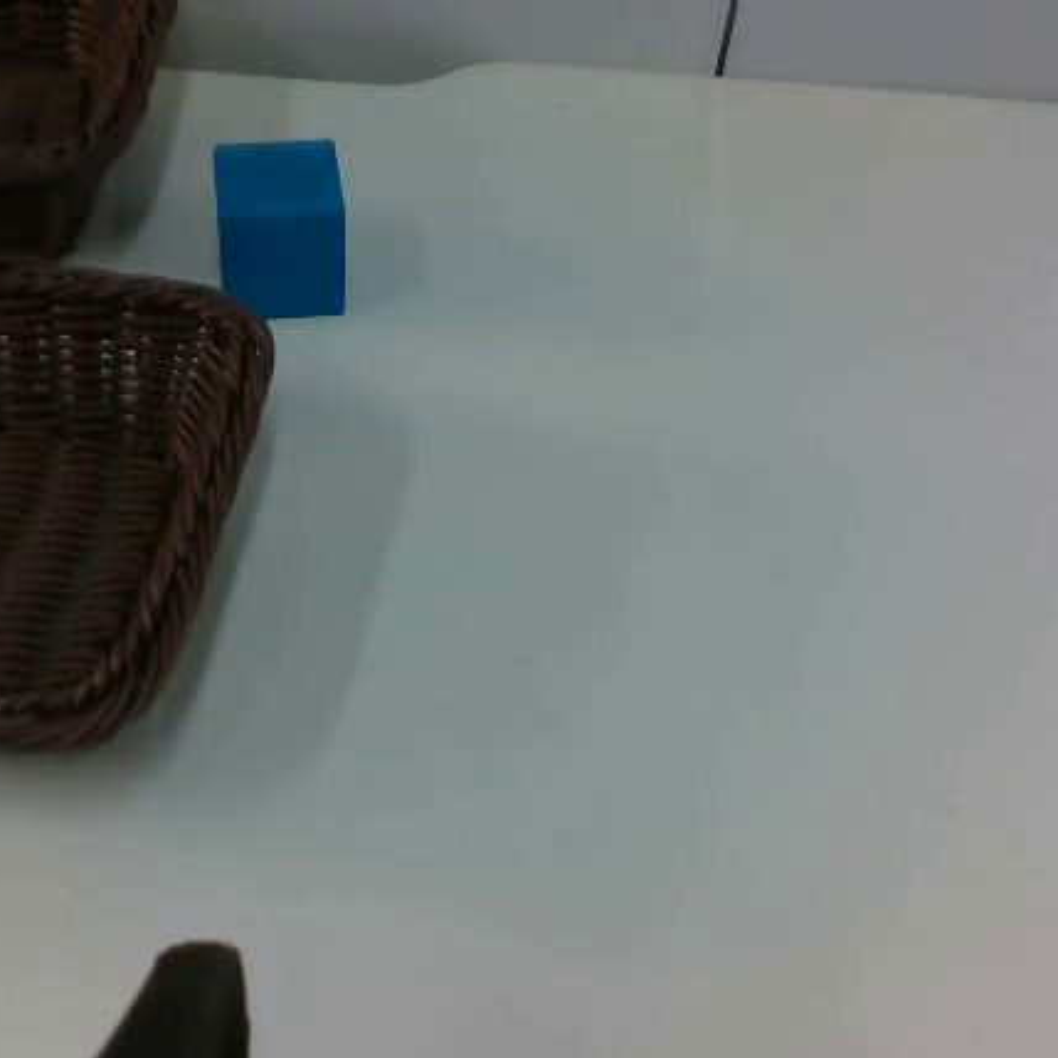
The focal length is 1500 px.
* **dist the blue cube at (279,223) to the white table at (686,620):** 21.5 cm
